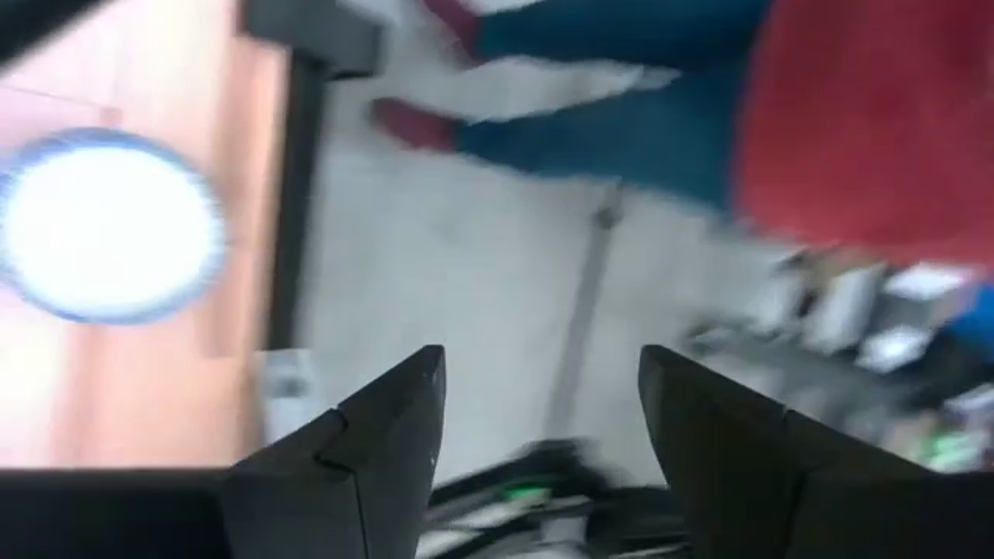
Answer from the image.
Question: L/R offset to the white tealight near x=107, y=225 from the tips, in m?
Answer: 0.147 m left

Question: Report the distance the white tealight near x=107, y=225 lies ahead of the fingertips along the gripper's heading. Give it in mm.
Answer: 73 mm

